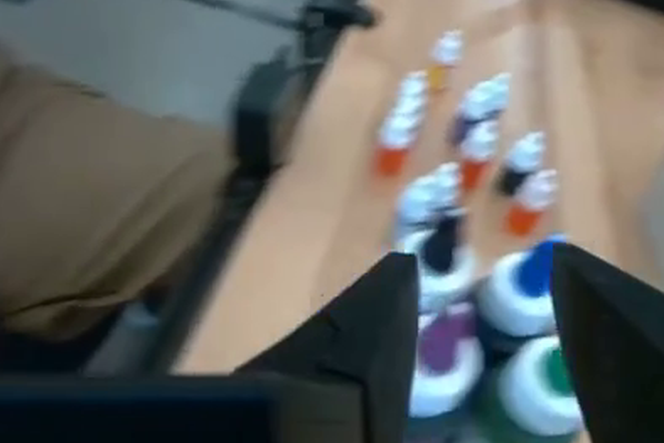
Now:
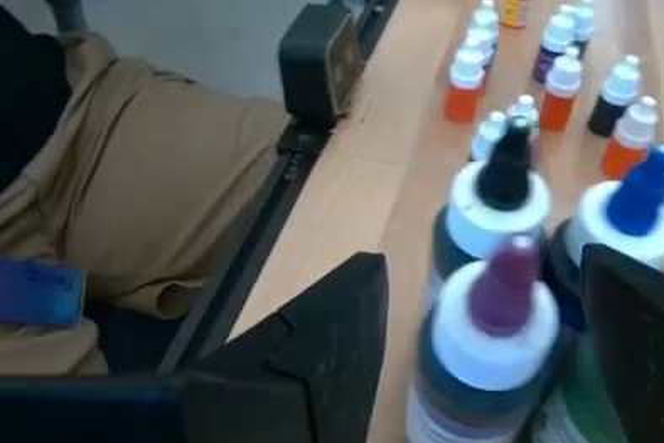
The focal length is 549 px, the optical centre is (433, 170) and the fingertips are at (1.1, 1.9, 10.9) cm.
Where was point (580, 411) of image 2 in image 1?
[493, 434]
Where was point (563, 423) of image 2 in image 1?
out of view
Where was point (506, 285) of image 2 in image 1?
[440, 338]
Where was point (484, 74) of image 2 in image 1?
[411, 137]
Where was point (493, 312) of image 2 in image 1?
[431, 357]
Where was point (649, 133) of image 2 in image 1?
[547, 200]
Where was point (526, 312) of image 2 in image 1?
[452, 359]
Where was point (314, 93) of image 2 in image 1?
[259, 144]
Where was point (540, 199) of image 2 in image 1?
[466, 267]
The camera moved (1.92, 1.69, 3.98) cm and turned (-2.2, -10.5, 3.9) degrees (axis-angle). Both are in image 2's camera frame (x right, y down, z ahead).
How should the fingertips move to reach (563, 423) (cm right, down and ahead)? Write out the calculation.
In image 1: out of view, so can't triangulate
Depth by eye: about 15.1 cm
Right of the camera = (x - centre x) * depth / focal length = (563 - 433) * 15.1 / 549 = 3.6 cm
Down from the camera = (y - centre y) * depth / focal length = (423 - 170) * 15.1 / 549 = 7.0 cm
From the fingertips = (right, down, depth) - fingertips = (3.6, 7.0, 15.1) - (1.1, 1.9, 10.9) = (2.5, 5.1, 4.2) cm
If I closed now, would that point be between the fingertips? no
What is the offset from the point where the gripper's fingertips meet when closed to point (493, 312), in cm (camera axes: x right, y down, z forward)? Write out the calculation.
In image 1: (431, 357)
Lens distortion: small
Without the rotation = (431, 357) rotated by (2.2, 10.5, -3.9) degrees = (544, 333)
Disparity in x = 544 - 493 = 51 px
Pixels from centre = 544 - 433 = 111 px
Depth = (focal length * move right - pixels from centre * move ahead) / disparity = (549 * 1.92 - 111 * 3.98) / 51 = (1054.08 - 441.78) / 51 = 612.3 / 51 = 12.0 cm
Right of the camera = (x - centre x) * depth / focal length = (493 - 433) * 12.0 / 549 = 1.3 cm
Down from the camera = (y - centre y) * depth / focal length = (312 - 170) * 12.0 / 549 = 3.1 cm
From the fingertips = (right, down, depth) - fingertips = (1.3, 3.1, 12.0) - (1.1, 1.9, 10.9) = (0.2, 1.2, 1.1) cm
If I closed now, would that point be between the fingertips? maybe
